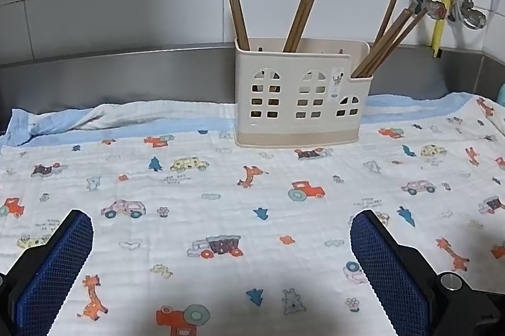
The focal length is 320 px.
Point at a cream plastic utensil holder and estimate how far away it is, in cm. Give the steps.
Location: (303, 98)
Edge pixels: (302, 147), (304, 39)
Size in pixels = sqrt((304 - 302)^2 + (147 - 39)^2) = 108 px
True size: about 15.6 cm
Depth = focal length * true size / size in pixels = 320 * 15.6 / 108 = 46.2 cm
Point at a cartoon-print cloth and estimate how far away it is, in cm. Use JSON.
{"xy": [222, 324], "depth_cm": 23.1}
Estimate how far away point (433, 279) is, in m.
0.065
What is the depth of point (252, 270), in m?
0.282
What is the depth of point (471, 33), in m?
0.573
